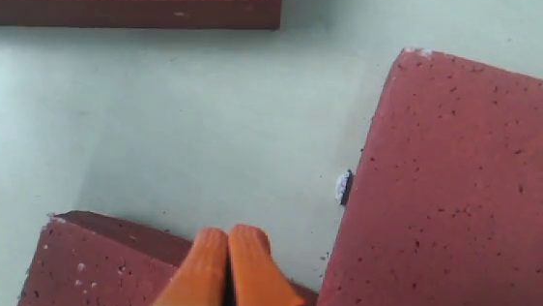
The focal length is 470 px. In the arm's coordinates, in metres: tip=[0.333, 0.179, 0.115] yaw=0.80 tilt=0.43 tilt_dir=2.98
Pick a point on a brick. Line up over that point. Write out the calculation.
Brick: pixel (434, 279)
Spot straight below the gripper: (290, 196)
Error right in the picture: about 0.062 m
Error up in the picture: about -0.022 m
Picture right, in the arm's axes = (cos(yaw), sin(yaw)) = (cos(0.80), sin(0.80)) = (0.697, 0.717)
Picture up, in the arm's axes = (-sin(yaw), cos(yaw)) = (-0.717, 0.697)
Move = error right * picture right + error up * picture up = 0.062 * (0.697, 0.717) + (-0.022) * (-0.717, 0.697) = (0.059, 0.029) m
Goal = tip + move = (0.333, 0.179) + (0.059, 0.029) = (0.392, 0.208) m
Length of the move = sqrt(0.059^2 + 0.029^2) = 0.066 m
Lined up already (within 0.02 m)? 0.066 >= 0.02, so no
